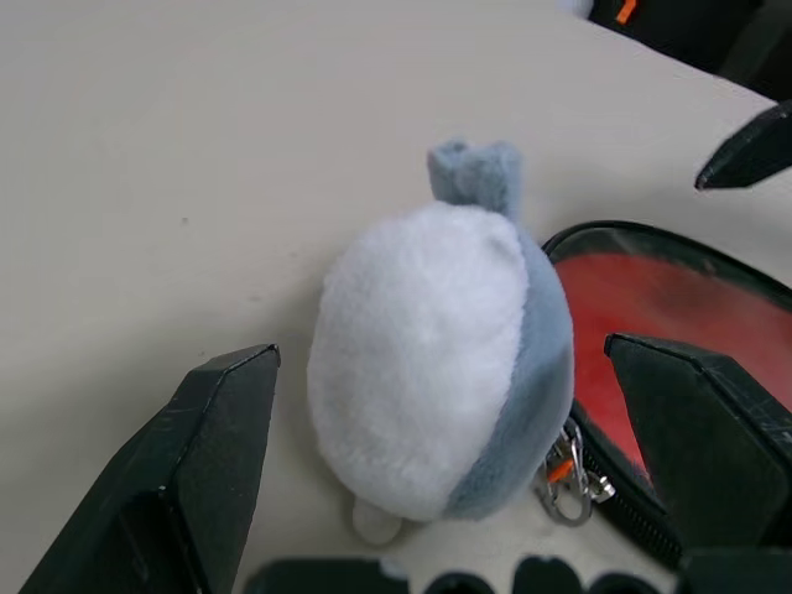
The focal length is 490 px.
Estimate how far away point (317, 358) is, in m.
0.113
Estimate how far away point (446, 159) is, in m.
0.120
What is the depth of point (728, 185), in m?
0.159
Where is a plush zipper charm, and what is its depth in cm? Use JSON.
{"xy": [439, 373], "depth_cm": 9.8}
